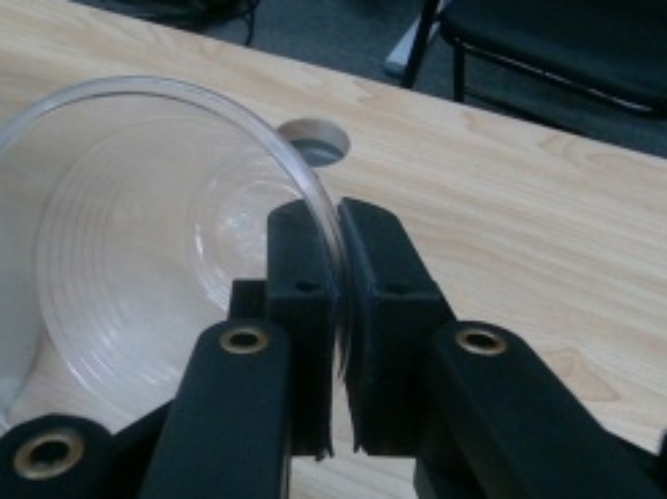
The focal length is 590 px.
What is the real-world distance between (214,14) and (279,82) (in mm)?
1400

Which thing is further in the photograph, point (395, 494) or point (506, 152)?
point (506, 152)

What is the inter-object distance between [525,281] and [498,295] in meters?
0.019

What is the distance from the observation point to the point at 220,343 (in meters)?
0.071

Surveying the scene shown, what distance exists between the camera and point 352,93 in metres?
0.411

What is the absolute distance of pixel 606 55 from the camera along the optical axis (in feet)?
2.643

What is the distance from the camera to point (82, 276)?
6.13 inches

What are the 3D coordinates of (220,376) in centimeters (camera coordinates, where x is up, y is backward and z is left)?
(-1.4, -6.5, 1.3)

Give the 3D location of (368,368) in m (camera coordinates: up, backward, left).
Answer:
(-0.016, -0.081, -0.004)

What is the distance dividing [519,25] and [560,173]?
21.96 inches

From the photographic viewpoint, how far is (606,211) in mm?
351

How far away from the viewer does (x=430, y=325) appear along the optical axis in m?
0.079

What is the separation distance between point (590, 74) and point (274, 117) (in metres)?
0.574

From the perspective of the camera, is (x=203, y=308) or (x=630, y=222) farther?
(x=630, y=222)

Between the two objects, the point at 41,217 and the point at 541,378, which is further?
the point at 41,217

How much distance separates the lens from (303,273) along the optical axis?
8.4cm

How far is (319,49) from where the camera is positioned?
1.594 m

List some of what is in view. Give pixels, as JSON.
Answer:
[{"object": "clear plastic cup", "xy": [117, 262]}]
